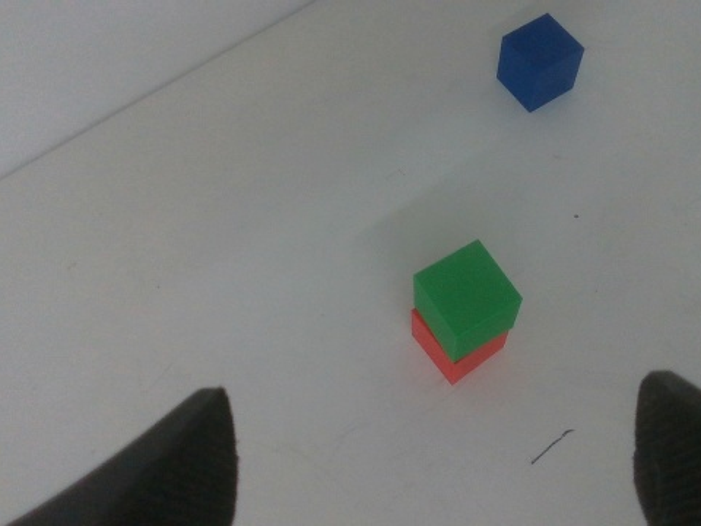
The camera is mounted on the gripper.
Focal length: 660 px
[request] After turning this image 90 degrees to the left, is the green cube at <466, 297> in the bottom or top half?
[reply] top
[request] Would a gripper entering from the left border of the photo reach the green cube at <466, 297> sooner than one entering from the right border?
[reply] no
